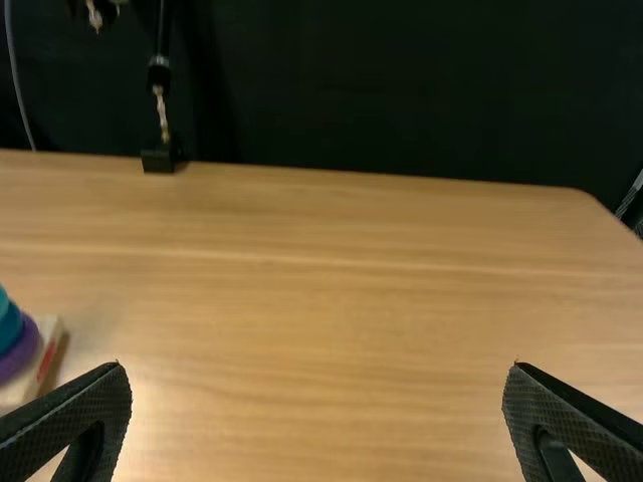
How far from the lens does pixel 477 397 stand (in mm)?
323

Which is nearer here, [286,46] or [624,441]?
[624,441]

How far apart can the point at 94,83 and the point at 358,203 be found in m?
0.53

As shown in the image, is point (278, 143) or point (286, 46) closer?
point (286, 46)

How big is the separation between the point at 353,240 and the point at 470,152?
1.331 feet

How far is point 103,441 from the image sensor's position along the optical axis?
0.09 m

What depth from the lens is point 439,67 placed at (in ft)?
2.20

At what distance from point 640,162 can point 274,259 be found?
2.548 feet

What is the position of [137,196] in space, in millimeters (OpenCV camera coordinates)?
(-247, -65, 539)

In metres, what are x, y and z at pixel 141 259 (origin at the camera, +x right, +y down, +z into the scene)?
(-0.194, 0.019, 0.433)

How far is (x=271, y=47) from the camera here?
657 millimetres

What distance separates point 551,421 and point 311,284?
0.35m

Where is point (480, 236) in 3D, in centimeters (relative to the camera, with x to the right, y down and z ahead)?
(22.1, -0.9, 51.9)

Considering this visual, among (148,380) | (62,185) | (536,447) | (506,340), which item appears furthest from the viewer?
(62,185)

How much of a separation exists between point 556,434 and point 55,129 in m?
0.90

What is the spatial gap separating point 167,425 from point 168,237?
0.24 metres

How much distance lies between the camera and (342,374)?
33.2 centimetres

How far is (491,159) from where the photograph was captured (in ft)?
2.50

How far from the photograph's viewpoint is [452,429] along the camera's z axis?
0.980 ft

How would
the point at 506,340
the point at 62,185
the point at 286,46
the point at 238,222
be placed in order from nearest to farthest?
the point at 506,340 < the point at 238,222 < the point at 62,185 < the point at 286,46

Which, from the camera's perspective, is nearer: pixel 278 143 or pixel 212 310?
pixel 212 310

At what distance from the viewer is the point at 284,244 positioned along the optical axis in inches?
18.66

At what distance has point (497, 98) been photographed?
0.70m
